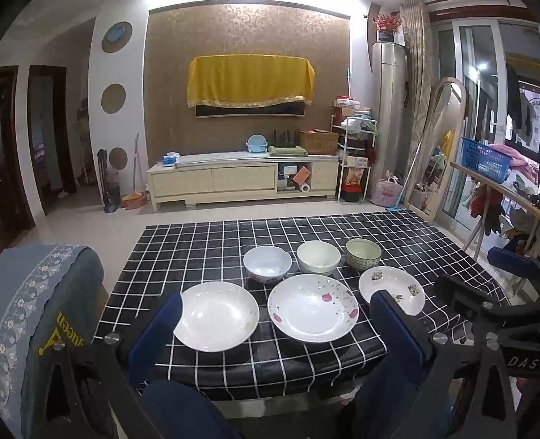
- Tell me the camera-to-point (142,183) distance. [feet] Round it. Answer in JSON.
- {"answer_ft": 7}
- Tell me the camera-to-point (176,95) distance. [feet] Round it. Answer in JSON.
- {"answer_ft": 6}
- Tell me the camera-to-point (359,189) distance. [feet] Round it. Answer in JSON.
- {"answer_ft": 7}
